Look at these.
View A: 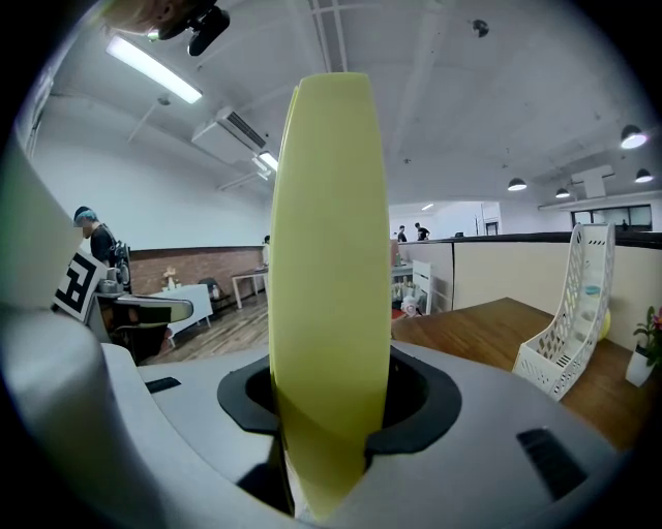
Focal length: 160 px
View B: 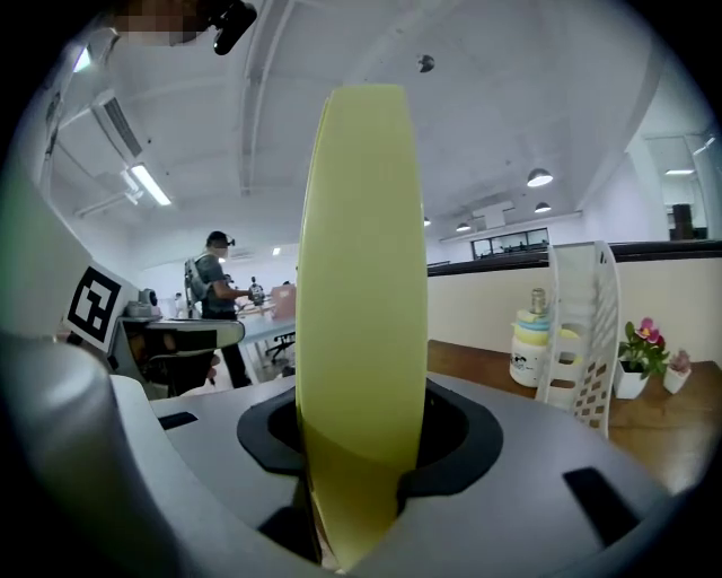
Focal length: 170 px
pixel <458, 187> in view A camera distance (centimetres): 331
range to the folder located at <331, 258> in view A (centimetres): 6
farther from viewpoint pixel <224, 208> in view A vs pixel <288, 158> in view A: pixel <224, 208> in view A
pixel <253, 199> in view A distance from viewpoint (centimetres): 413
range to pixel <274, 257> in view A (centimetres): 6
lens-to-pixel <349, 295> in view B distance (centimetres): 6
